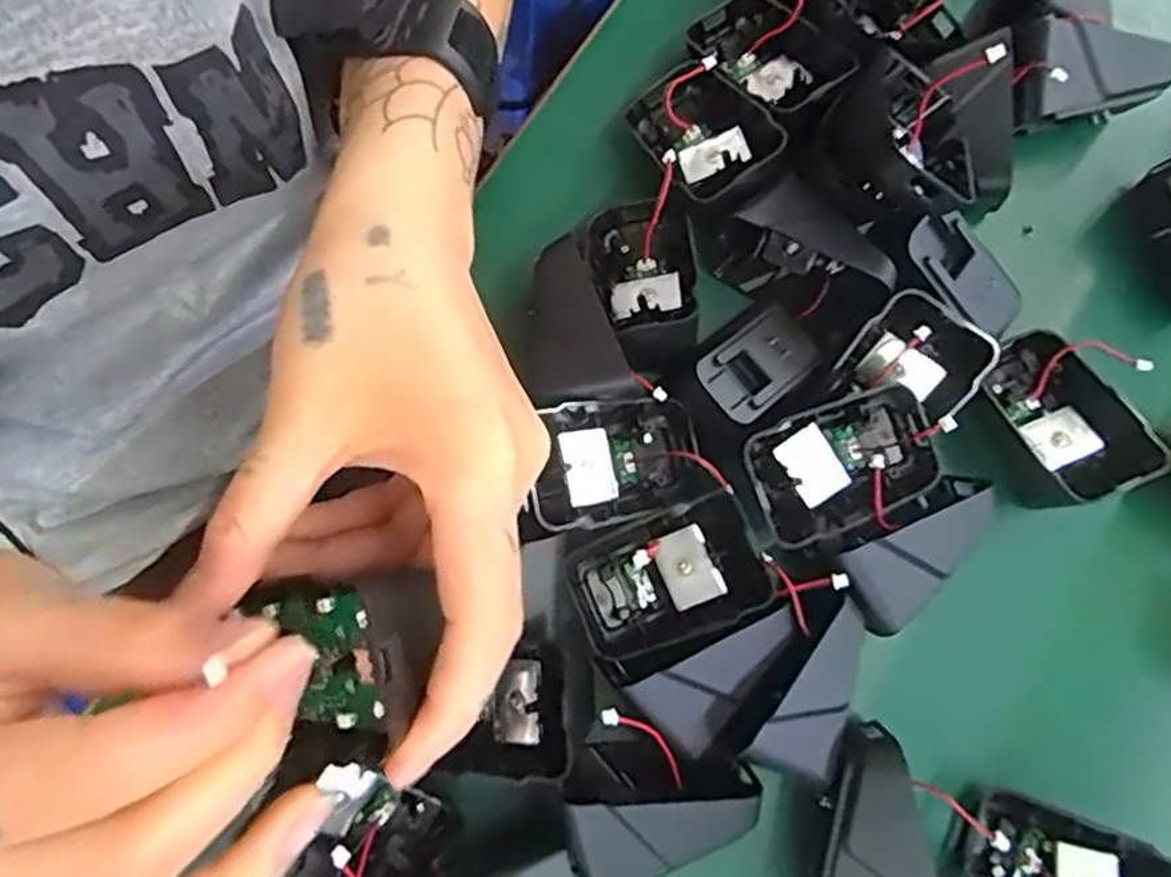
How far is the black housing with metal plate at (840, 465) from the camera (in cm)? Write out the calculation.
Edge pixels: (755, 494), (930, 426)
Actual size ≈ 7.1 cm
Apparent size = √((930 − 755)² + (494 − 426)²) = 188 px
Focal length ≈ 790 px
Depth = focal length × actual size ÷ apparent size = 790 × 7.1 ÷ 188 = 29.8 cm
